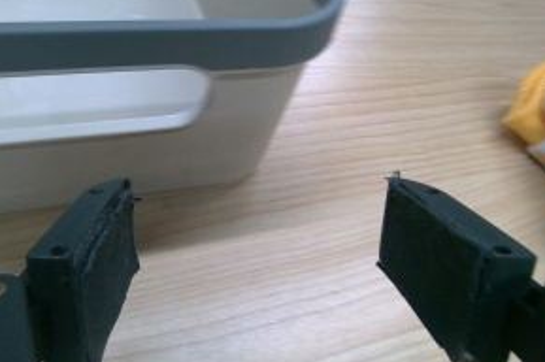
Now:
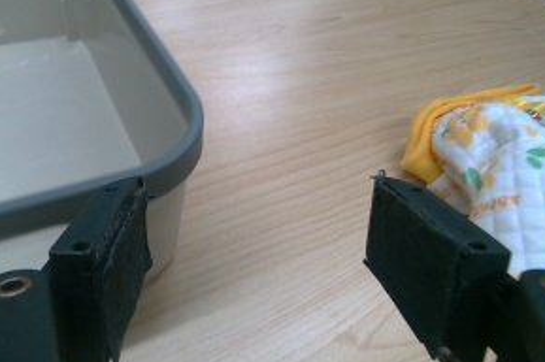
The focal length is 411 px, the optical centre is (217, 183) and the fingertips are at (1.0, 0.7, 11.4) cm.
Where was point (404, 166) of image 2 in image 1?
[507, 123]
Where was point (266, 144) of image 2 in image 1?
[356, 81]
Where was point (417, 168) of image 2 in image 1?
[522, 127]
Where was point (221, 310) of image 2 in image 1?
[304, 225]
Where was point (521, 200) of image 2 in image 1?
out of view
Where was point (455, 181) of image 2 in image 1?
out of view
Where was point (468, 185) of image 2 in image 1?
out of view
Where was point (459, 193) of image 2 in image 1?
out of view
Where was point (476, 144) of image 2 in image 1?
out of view
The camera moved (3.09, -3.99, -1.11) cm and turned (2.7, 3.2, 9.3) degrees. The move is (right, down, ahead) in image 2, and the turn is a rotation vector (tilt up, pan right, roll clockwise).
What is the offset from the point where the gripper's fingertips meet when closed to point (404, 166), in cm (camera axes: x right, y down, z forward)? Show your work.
In image 1: (507, 123)
Lens distortion: small
With the camera's turn undone = (507, 123) rotated by (-2.7, -3.2, -9.3) degrees = (461, 102)
Disparity in y = 102 - 166 = -64 px
Pixels from centre = 102 - 183 = -81 px
Depth = (focal length * move down - pixels from centre * move ahead) / disparity = (411 * (-3.99) - (-81) * (-1.11)) / (-64) = (-1639.89 - 89.91) / (-64) = -1729.8 / (-64) = 27.0 cm
Right of the camera = (x - centre x) * depth / focal length = (404 - 217) * 27.0 / 411 = 12.3 cm
Down from the camera = (y - centre y) * depth / focal length = (166 - 183) * 27.0 / 411 = -1.1 cm
From the fingertips = (right, down, depth) - fingertips = (12.3, -1.1, 27.0) - (1.0, 0.7, 11.4) = (11.3, -1.8, 15.6) cm
Is that point where the fingertips would close? no
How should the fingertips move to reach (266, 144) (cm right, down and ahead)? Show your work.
In image 1: (356, 81)
Lens distortion: small
With the camera's turn undone = (356, 81) rotated by (-2.7, -3.2, -9.3) degrees = (313, 84)
Disparity in y = 84 - 144 = -60 px
Pixels from centre = 84 - 183 = -99 px
Depth = (focal length * move down - pixels from centre * move ahead) / disparity = (411 * (-3.99) - (-99) * (-1.11)) / (-60) = (-1639.89 - 109.89) / (-60) = -1749.78 / (-60) = 29.2 cm
Right of the camera = (x - centre x) * depth / focal length = (266 - 217) * 29.2 / 411 = 3.5 cm
Down from the camera = (y - centre y) * depth / focal length = (144 - 183) * 29.2 / 411 = -2.8 cm
From the fingertips = (right, down, depth) - fingertips = (3.5, -2.8, 29.2) - (1.0, 0.7, 11.4) = (2.5, -3.5, 17.8) cm
Is that point where the fingertips would close? no
